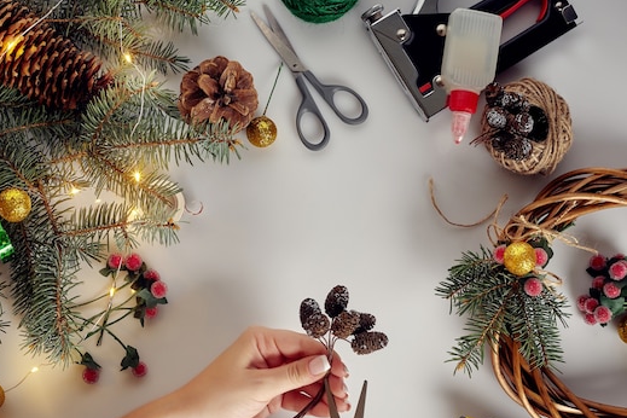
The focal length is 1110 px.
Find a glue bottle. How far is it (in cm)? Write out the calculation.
Position in the image: (469, 63)
Edges: (456, 143), (476, 10)
Span in pixels = √((476 - 456)² + (143 - 10)²) = 134 px
Physical span ≈ 12.3 cm
Depth = focal length × physical span / span in pixels = 1110 × 12.3 / 134 = 101.9 cm
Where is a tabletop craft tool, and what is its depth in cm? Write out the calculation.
Position in the image: (312, 80)
Edges: (254, 12), (329, 139)
Span in pixels = √((329 - 254)² + (139 - 12)²) = 147 px
Physical span ≈ 14.0 cm
Depth = focal length × physical span / span in pixels = 1110 × 14.0 / 147 = 105.7 cm
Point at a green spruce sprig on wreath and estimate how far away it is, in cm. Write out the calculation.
Position in the image: (505, 303)
Edges: (481, 247), (533, 366)
Span in pixels = √((533 - 481)² + (366 - 247)²) = 130 px
Physical span ≈ 11.5 cm
Depth = focal length × physical span / span in pixels = 1110 × 11.5 / 130 = 98.2 cm
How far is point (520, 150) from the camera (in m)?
0.990
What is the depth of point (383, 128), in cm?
106.6
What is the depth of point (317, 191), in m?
1.063
